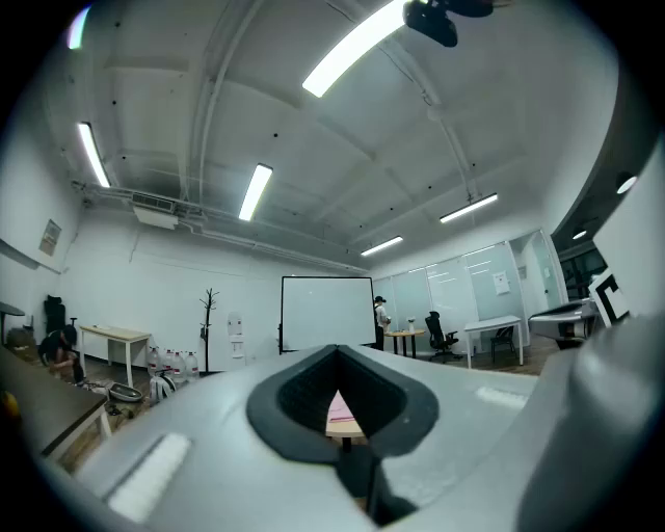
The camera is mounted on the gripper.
Prompt: As seen in the photo, which lies farther from the camera: the spot at (354, 127) or the spot at (269, 341)?
Response: The spot at (269, 341)

Prompt: am i right that the spot at (373, 174) is further from camera than the spot at (475, 229)
Response: No

Prompt: Which is nearest the camera out of the spot at (240, 313) and the spot at (245, 209)?
Response: The spot at (245, 209)

Prompt: From where this photo was taken, how far away is the spot at (259, 295)?
Response: Around 3.33m

Prompt: So how far is the spot at (240, 313) from the spot at (259, 295)?
Response: Around 0.57m

